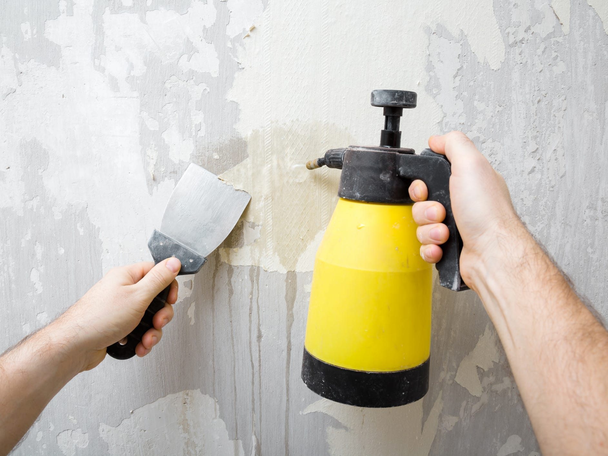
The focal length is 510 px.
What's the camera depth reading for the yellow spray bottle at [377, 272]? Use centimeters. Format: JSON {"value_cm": 45.2}
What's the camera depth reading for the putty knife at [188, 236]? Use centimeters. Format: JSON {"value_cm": 55.2}
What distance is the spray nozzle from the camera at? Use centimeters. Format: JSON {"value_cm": 52.0}
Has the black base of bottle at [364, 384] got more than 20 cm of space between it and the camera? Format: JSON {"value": true}
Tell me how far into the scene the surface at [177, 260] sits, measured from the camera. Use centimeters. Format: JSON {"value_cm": 53.8}
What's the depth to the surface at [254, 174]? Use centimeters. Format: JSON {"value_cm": 58.4}
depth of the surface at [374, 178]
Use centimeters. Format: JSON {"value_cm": 46.1}
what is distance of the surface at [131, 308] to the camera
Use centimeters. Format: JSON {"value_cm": 51.4}
